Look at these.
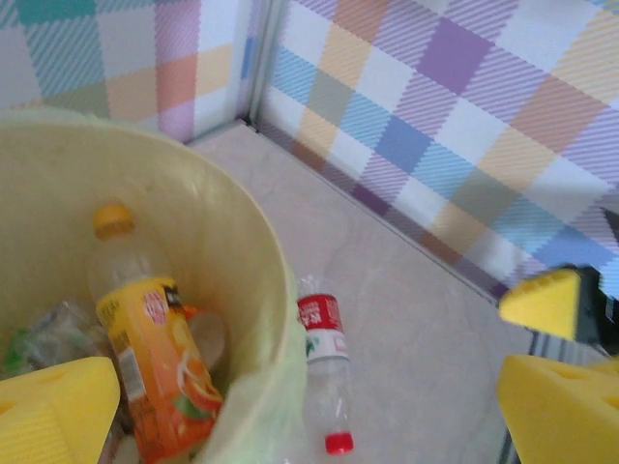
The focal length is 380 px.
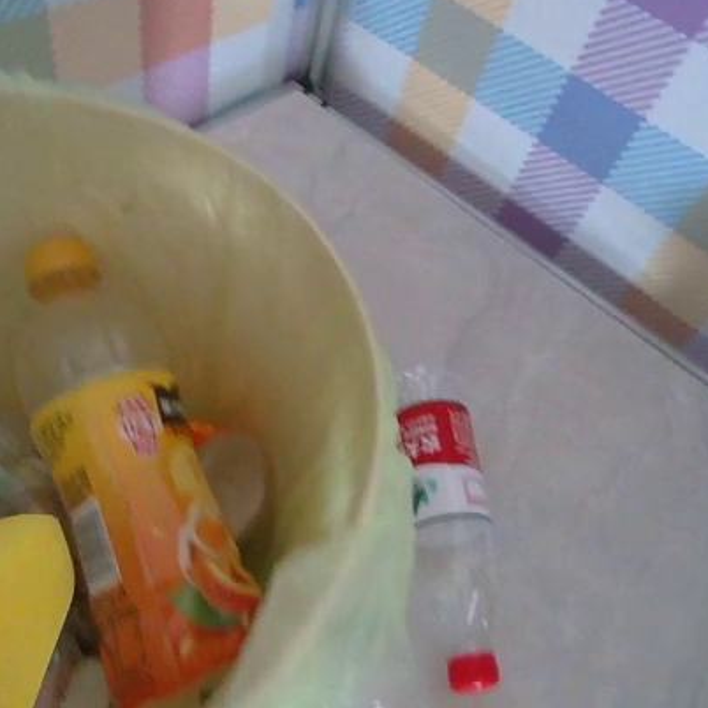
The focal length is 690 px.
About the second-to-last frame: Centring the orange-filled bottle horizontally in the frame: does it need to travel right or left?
Right.
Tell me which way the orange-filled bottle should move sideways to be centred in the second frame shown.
Right.
